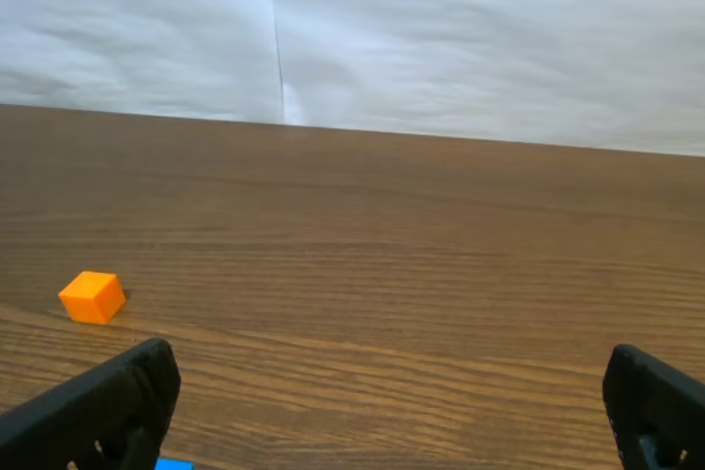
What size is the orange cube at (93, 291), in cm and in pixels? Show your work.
Real size ≈ 3.9 cm
Edge pixels: (93, 270), (93, 323)
Apparent size = 323 − 270 = 53 px
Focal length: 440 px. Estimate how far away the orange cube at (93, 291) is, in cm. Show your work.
Distance from the camera = focal length × real size ÷ apparent size = 440 × 3.9 ÷ 53 = 32.4 cm
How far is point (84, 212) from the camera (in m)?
0.44
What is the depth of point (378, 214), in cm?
45.5
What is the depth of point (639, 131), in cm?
59.1
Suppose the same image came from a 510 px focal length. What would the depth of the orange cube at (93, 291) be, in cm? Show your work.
Distance from the camera = focal length × real size ÷ apparent size = 510 × 3.9 ÷ 53 = 37.5 cm
